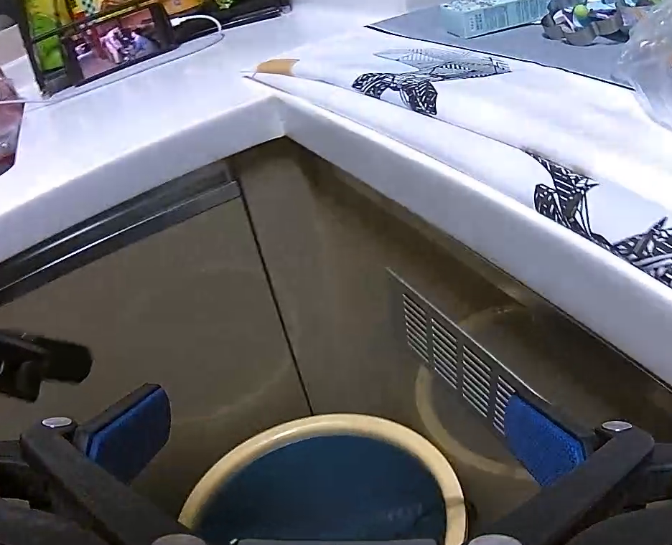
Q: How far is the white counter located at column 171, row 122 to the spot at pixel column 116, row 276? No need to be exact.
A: 5 in.
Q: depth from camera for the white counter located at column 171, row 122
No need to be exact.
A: 16 in.
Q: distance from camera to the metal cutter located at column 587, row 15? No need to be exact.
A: 16 in.
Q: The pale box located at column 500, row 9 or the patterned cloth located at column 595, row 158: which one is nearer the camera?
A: The patterned cloth.
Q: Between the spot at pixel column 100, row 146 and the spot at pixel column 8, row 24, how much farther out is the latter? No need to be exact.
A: 13 in.
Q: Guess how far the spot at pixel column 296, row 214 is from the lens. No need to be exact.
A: 19 in.
